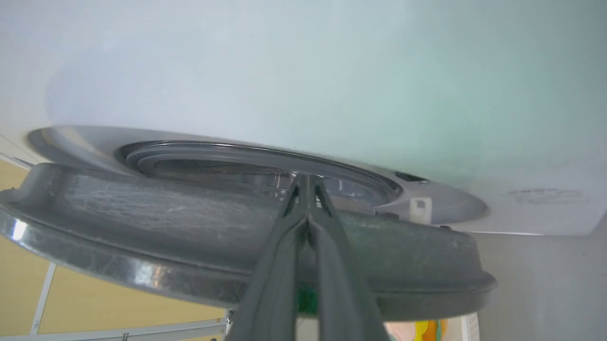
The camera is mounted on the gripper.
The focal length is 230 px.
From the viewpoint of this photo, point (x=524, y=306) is 43.1 centimetres away.
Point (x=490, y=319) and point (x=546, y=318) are 9.6 centimetres apart.
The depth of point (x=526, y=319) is 42.3 centimetres.
